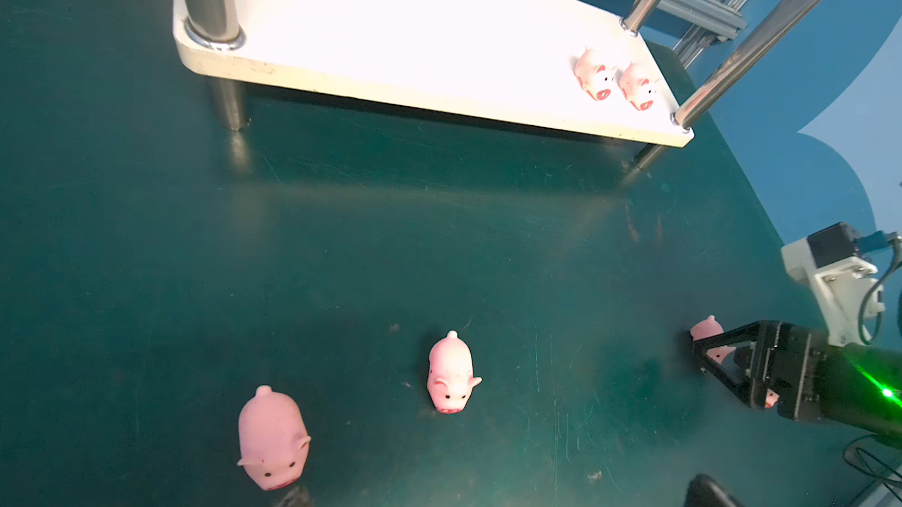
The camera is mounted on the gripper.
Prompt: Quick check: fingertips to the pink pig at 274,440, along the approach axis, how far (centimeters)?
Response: Approx. 7.7cm

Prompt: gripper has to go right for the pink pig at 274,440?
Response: No

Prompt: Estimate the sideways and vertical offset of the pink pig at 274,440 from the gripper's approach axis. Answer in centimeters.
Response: Left 11.3cm; down 6.7cm

